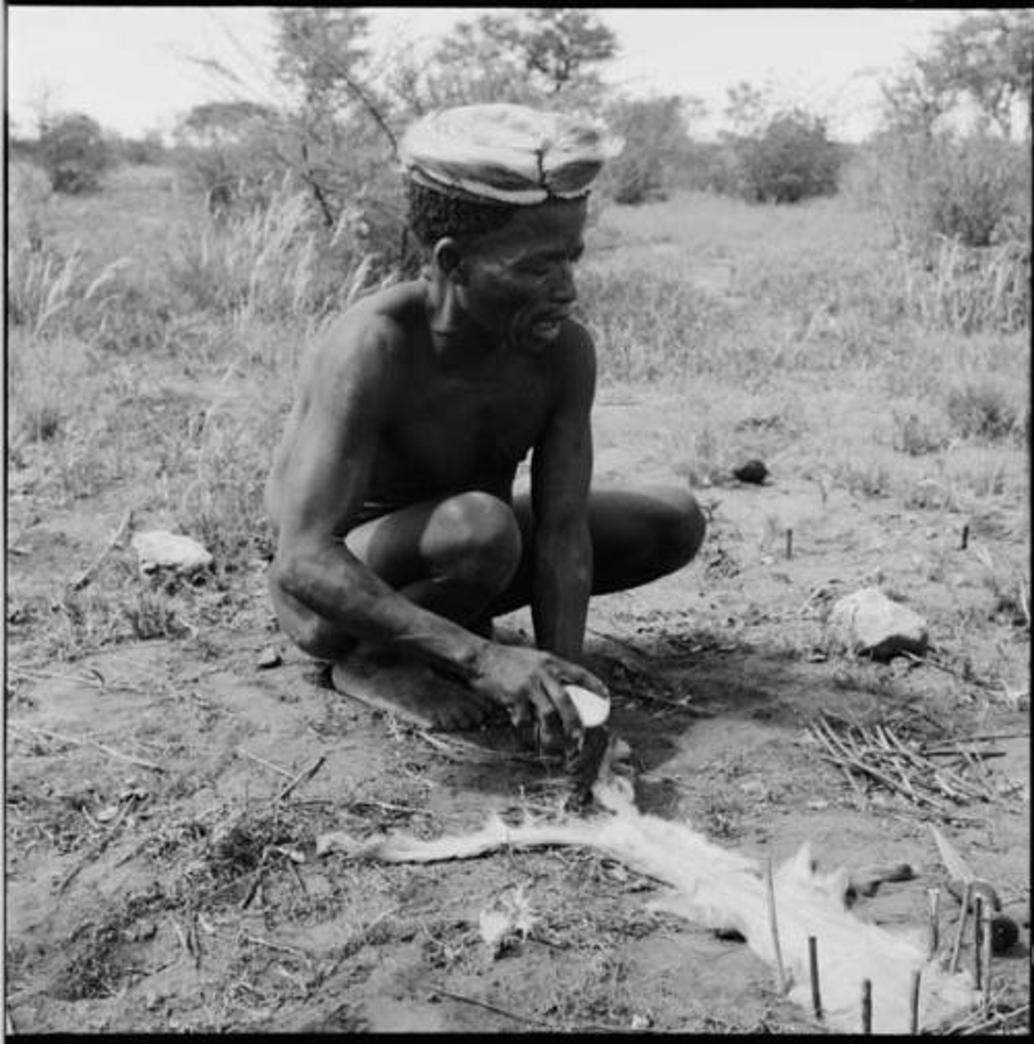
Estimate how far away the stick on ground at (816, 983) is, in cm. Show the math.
Edges: (811, 935), (818, 1020)
Real size: about 12.5 cm
Apparent size = sqrt((818 - 811)^2 + (1020 - 935)^2) = 85 px
Focal length: about 1410 px
Distance from the camera = focal length * real size / apparent size = 1410 * 12.5 / 85 = 207.4 cm
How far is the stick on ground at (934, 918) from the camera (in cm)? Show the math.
Edges: (933, 887), (933, 957)
Real size: about 11.0 cm
Apparent size = 957 - 887 = 70 px
Distance from the camera = focal length * real size / apparent size = 1410 * 11.0 / 70 = 221.6 cm
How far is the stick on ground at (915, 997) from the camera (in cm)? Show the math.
Edges: (916, 969), (913, 1034)
Real size: about 9.2 cm
Apparent size = sqrt((916 - 913)^2 + (1034 - 969)^2) = 65 px
Distance from the camera = focal length * real size / apparent size = 1410 * 9.2 / 65 = 199.6 cm
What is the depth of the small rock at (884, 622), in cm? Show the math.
Edges: (827, 624), (927, 624)
Real size: about 25.7 cm
Apparent size = 927 - 827 = 100 px
Distance from the camera = focal length * real size / apparent size = 1410 * 25.7 / 100 = 362.4 cm
